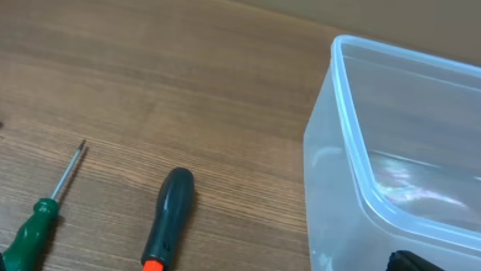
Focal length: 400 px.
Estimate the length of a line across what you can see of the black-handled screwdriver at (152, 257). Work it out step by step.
Real size ≈ 1.8 cm
Opposite edges: (142, 255), (171, 263)
Size in pixels = √((171 - 142)² + (263 - 255)²) = 30 px
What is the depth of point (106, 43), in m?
0.42
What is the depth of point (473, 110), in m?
0.34
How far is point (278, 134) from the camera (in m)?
0.36
